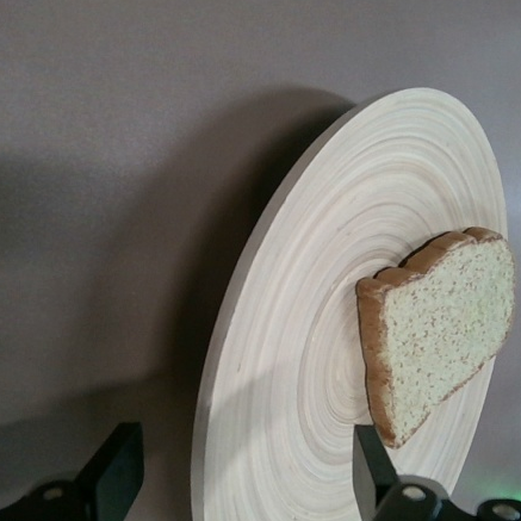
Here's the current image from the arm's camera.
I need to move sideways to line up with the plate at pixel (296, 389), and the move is 2.1 cm to the right.
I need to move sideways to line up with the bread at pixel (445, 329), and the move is 12.2 cm to the right.
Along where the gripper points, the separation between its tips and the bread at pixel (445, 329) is 14.2 cm.
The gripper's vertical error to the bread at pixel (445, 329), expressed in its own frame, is 2.1 cm up.
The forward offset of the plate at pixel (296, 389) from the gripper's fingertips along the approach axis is 7.0 cm.
